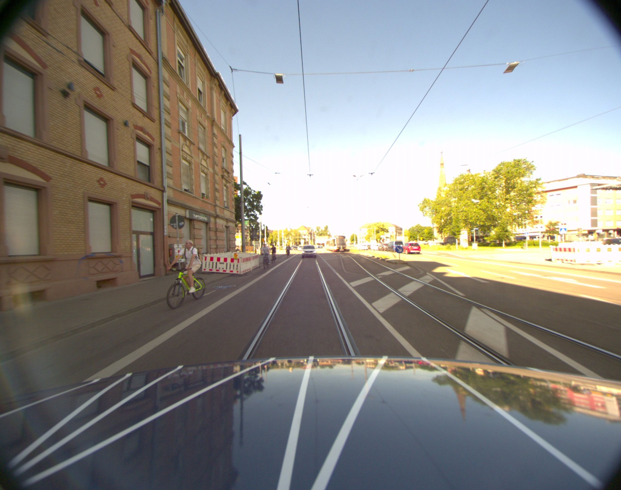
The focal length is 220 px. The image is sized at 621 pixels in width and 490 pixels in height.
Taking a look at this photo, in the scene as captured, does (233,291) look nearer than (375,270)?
Yes

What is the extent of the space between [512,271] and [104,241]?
1928 cm

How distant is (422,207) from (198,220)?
7132cm

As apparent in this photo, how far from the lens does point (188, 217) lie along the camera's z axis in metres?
13.5

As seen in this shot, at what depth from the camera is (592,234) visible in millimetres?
55945

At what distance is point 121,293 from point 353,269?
37.0 ft

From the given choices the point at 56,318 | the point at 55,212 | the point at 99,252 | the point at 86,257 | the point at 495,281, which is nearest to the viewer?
the point at 56,318

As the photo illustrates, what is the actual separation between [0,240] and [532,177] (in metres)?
66.6

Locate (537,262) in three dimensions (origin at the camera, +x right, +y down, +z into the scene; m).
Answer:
(16.25, 1.05, 15.68)

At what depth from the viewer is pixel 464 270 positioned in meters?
12.6

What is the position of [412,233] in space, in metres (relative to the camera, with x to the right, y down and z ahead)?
(27.77, -3.70, 60.06)

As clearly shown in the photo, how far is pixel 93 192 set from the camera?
25.4ft

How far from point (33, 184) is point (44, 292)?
9.92ft

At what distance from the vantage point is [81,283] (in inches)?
285

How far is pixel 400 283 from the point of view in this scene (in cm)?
863

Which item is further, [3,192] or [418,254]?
[418,254]

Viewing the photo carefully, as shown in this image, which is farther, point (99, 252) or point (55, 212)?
point (99, 252)

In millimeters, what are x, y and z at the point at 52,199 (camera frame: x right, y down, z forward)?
(-7743, -1433, 6504)

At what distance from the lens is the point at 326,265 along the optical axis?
16.6 meters

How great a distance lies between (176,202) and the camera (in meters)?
12.5

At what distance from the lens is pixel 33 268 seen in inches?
237

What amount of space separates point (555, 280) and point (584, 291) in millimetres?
2641

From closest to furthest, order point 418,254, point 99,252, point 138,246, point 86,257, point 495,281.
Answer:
point 86,257, point 99,252, point 495,281, point 138,246, point 418,254
